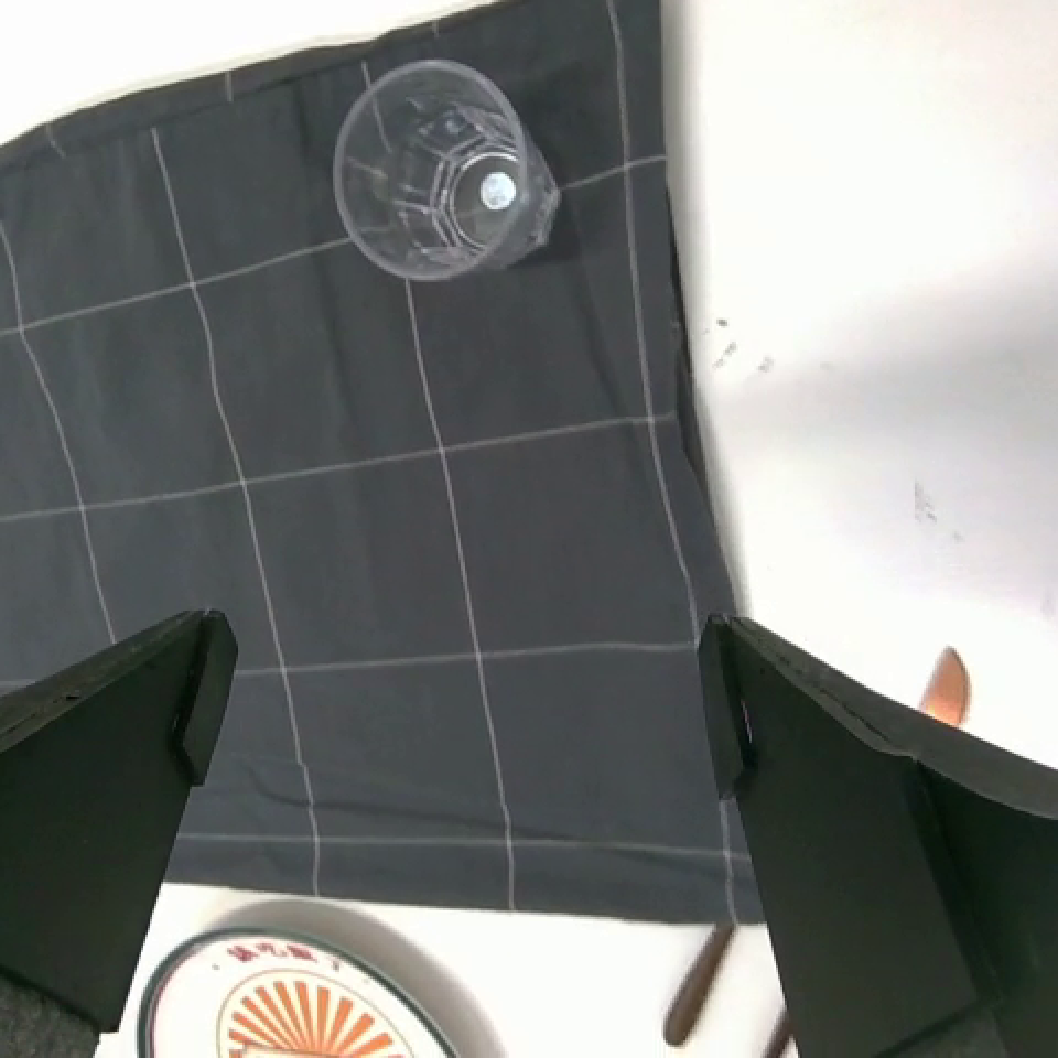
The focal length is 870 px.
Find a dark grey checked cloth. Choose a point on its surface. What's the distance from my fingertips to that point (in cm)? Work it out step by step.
Where the fingertips would meet: pixel (461, 634), depth ≈ 14.9 cm
Dark grey checked cloth: pixel (120, 386), depth ≈ 39.4 cm
Forward = object depth − fingertip depth = 39.4 − 14.9 = 24.5 cm
Right of the fingertips ≈ -16.6 cm
Down from the fingertips ≈ -8.1 cm
Total distance = √(forward² + right² + down²) = √(24.5² + (-16.6)² + (-8.1)²) = 30.7 cm
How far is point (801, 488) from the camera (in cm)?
31.6
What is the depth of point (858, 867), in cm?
9.0
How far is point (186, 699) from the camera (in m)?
0.137
